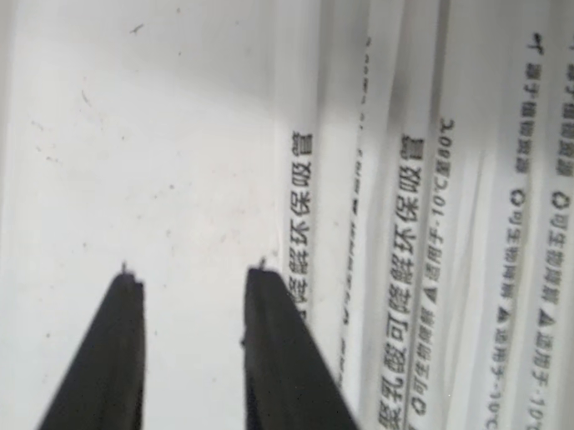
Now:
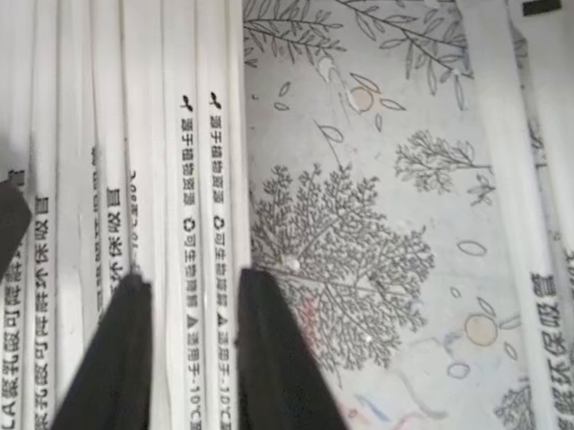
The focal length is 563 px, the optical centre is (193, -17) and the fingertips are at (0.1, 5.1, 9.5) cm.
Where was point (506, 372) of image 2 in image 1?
out of view
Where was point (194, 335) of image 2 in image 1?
[504, 331]
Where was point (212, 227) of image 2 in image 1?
[549, 205]
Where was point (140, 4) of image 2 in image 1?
out of view
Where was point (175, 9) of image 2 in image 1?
out of view
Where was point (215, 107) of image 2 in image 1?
out of view
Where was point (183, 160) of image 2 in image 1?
[522, 115]
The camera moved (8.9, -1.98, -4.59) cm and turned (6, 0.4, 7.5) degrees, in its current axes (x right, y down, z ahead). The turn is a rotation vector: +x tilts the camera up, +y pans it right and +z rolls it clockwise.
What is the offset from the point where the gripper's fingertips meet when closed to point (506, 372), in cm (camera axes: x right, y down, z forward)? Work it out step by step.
Same point in image 1: out of view, so can't triangulate
Depth by eye ≈ 16.7 cm
Right of the camera ≈ 9.3 cm
Down from the camera ≈ 10.8 cm
From the fingertips = (right, down, depth) - fingertips = (9.3, 10.8, 16.7) - (0.1, 5.1, 9.5) = (9.2, 5.7, 7.2) cm
Between the fingers? no
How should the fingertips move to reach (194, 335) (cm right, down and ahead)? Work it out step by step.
Same point in image 1: (504, 331)
Lens distortion: small
With the camera's turn undone = (504, 331) rotated by (-6, -0.4, -7.5) degrees = (570, 369)
Disparity in x = 570 - 194 = 376 px
Pixels from centre = 570 - 193 = 377 px
Depth = (focal length × move right - pixels from centre × move ahead) / disparity = (563 × 8.9 - 377 × (-4.59)) / 376 = (5010.7 - (-1730.43)) / 376 = 6741.13 / 376 = 17.9 cm
Right of the camera ≈ 0.0 cm
Down from the camera ≈ 10.5 cm
From the fingertips = (right, down, depth) - fingertips = (0.0, 10.5, 17.9) - (0.1, 5.1, 9.5) = (-0.1, 5.4, 8.4) cm
Between the fingers? no
